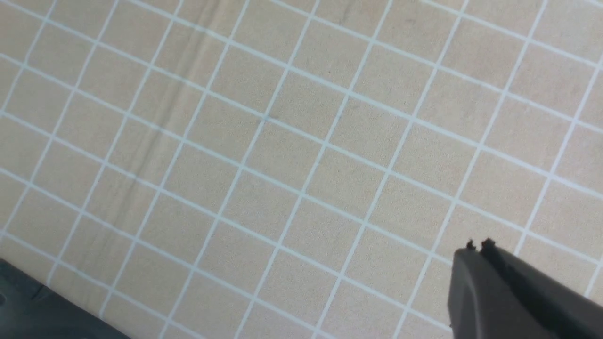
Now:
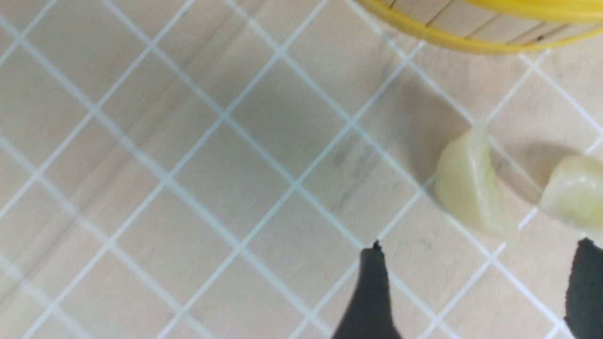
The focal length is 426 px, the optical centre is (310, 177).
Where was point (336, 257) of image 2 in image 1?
[351, 51]
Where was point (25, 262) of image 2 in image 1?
[156, 117]
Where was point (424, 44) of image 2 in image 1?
out of view
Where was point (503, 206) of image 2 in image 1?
out of view
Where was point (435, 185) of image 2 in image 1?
out of view
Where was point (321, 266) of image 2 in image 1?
[343, 60]
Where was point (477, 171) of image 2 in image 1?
out of view
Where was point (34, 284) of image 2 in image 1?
[164, 129]
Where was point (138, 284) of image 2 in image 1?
[228, 109]
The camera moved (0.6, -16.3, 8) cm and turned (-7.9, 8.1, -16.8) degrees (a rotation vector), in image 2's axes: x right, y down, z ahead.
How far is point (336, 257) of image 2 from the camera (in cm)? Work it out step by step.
Match in image 1: (351, 51)
Lens distortion: small
Corrected for the turn = (351, 51) rotated by (7.9, -8.1, 16.8) degrees = (337, -4)
Shift in y = -4 - 257 = -261 px
Pixels from centre = -4 - 177 = -181 px
Depth = (focal length × move down - pixels from centre × move ahead) / shift = (426 × (-16.3) - (-181) × 8) / (-261) = (-6943.8 - (-1448)) / (-261) = -5495.8 / (-261) = 21.1 cm
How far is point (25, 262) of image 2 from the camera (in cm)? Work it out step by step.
Match in image 1: (156, 117)
Lens distortion: small
Corrected for the turn = (156, 117) rotated by (7.9, -8.1, 16.8) degrees = (113, -6)
Shift in y = -6 - 262 = -268 px
Pixels from centre = -6 - 177 = -183 px
Depth = (focal length × move down - pixels from centre × move ahead) / shift = (426 × (-16.3) - (-183) × 8) / (-268) = (-6943.8 - (-1464)) / (-268) = -5479.8 / (-268) = 20.4 cm
